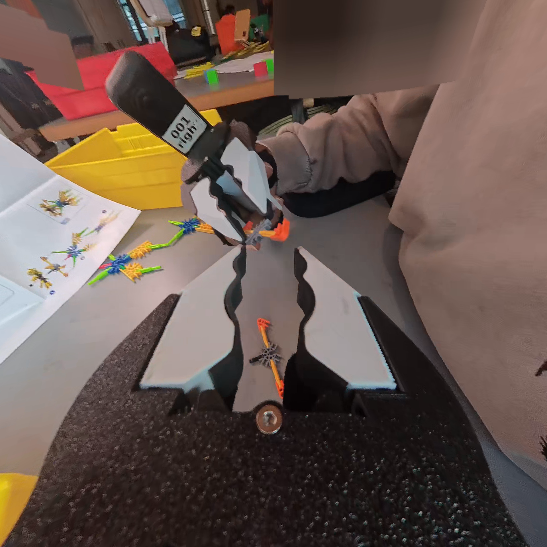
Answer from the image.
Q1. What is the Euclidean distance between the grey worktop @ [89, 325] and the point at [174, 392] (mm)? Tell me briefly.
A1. approx 302 millimeters

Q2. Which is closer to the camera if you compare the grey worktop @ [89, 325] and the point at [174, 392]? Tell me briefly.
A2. Looks like the point at [174, 392].

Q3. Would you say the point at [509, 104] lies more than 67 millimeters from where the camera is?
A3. yes

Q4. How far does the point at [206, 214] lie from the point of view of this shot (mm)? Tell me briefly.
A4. 191 millimeters.

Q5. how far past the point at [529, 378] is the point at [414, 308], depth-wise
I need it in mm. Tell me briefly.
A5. I'd say 97 millimeters.

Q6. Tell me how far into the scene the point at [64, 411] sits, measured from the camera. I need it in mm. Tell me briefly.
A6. 218 millimeters from the camera.

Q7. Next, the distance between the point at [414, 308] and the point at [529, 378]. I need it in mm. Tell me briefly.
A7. Roughly 100 millimeters in a straight line.

